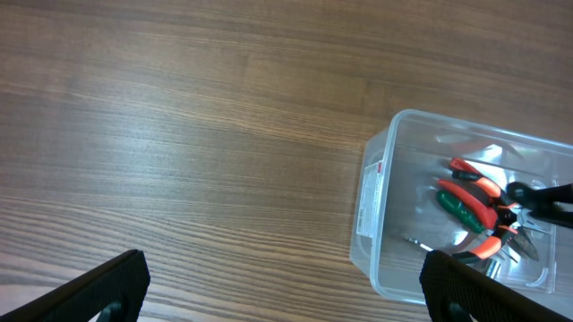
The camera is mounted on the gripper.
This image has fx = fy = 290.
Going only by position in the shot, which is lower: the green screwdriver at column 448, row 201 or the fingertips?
The fingertips are lower in the shot.
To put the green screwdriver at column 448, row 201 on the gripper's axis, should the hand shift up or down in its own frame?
It's down.
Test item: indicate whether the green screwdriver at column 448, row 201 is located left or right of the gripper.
Right!
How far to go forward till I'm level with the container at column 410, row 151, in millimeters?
Roughly 284 mm.
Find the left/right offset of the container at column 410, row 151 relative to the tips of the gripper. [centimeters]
My estimate is 16.4 cm right.
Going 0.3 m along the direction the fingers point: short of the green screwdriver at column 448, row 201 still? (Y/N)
N.
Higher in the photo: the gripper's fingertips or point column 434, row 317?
In the photo, the gripper's fingertips appear higher than point column 434, row 317.
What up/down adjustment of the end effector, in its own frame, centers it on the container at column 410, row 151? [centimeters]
The gripper should go 8.6 cm down.
